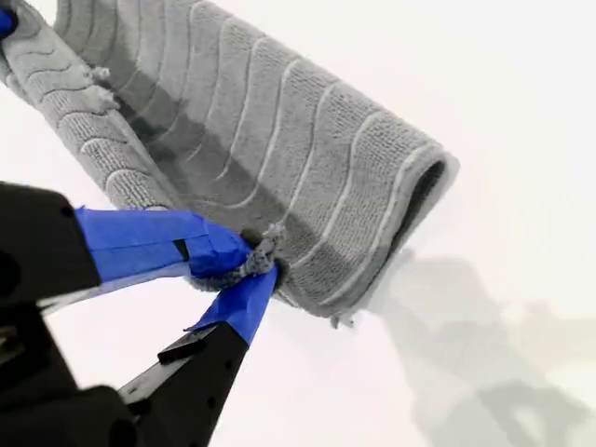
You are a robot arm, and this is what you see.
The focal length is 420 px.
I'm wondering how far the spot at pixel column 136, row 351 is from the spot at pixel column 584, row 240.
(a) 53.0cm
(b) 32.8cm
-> (b) 32.8cm
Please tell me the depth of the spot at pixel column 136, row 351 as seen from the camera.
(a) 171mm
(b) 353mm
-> (b) 353mm
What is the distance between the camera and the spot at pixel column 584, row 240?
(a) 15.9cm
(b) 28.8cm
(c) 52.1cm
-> (a) 15.9cm
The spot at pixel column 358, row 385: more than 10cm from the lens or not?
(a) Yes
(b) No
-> (a) Yes
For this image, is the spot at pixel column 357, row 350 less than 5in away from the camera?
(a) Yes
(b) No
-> (b) No
